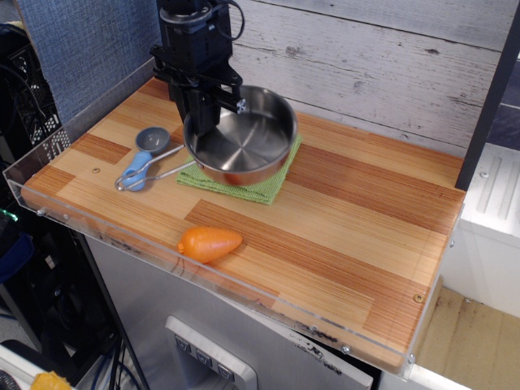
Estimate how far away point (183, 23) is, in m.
0.368
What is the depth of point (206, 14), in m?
0.373
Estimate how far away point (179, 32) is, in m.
0.382
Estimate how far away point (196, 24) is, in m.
0.371
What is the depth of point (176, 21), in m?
0.367
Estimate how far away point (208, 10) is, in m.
0.378
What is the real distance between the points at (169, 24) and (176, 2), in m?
0.017
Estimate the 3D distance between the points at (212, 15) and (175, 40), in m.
0.035
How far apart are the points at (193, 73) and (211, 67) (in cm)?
1.6
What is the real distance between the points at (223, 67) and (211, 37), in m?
0.025
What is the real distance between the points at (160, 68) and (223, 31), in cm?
7.5
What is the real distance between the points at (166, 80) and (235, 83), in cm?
8.8
